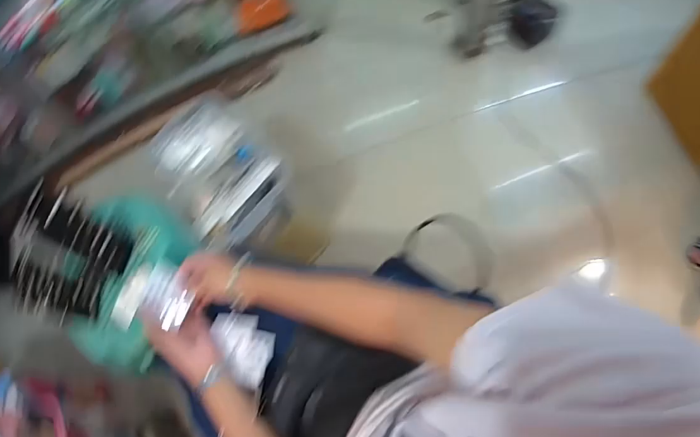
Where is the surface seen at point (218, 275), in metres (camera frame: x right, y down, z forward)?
(-0.183, 0.078, 0.512)

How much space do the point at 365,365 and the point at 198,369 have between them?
0.779 feet

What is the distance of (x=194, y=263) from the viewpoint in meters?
0.529

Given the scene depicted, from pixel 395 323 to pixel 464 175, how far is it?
0.899 m

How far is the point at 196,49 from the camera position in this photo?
1.213 meters

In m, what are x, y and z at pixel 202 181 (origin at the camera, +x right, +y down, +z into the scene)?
(-0.307, -0.072, 0.759)

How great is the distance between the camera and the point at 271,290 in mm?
440

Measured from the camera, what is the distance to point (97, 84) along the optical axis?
1.183m

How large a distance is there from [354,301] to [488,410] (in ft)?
0.693

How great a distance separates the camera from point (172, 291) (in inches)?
19.76

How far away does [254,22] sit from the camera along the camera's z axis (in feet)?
4.047

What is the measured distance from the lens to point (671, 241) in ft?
2.849

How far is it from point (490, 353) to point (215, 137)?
70.7 centimetres

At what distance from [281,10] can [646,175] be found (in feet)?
4.587

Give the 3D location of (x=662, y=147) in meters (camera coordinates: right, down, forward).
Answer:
(0.950, -0.216, 0.892)

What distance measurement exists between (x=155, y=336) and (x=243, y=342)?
14.1cm

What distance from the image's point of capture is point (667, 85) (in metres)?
0.787

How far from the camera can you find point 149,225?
0.645m
